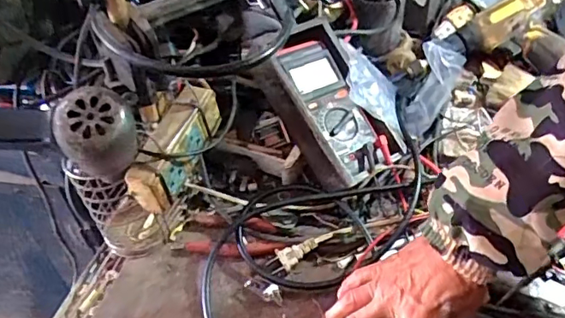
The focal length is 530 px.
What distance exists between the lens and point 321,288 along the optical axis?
554mm

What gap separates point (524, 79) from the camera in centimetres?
72.3

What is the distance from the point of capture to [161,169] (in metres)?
0.507

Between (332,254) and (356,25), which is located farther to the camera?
(356,25)

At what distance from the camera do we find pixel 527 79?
725 mm

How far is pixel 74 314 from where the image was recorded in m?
0.567

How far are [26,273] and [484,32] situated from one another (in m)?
0.903

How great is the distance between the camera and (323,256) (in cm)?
58.1

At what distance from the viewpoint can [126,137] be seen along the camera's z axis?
414 millimetres

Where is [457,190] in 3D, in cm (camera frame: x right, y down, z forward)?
(14.2, 2.5, 43.4)

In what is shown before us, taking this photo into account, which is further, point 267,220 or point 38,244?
point 38,244

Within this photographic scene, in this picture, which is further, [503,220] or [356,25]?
[356,25]

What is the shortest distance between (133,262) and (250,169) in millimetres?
178

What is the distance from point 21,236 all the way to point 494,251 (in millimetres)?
774

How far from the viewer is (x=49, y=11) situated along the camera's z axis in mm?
744

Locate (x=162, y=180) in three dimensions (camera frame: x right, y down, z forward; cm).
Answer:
(-11.3, 2.1, 50.2)

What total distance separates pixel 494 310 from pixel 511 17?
0.439 metres

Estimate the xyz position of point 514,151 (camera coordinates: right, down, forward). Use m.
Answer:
(0.182, -0.006, 0.418)

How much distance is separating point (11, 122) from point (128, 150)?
93 millimetres

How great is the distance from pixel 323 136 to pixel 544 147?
0.260m

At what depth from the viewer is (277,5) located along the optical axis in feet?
1.255

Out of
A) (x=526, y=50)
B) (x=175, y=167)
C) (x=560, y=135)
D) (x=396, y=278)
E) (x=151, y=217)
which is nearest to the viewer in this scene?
(x=560, y=135)

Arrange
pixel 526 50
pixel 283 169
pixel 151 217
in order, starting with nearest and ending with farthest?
1. pixel 151 217
2. pixel 283 169
3. pixel 526 50
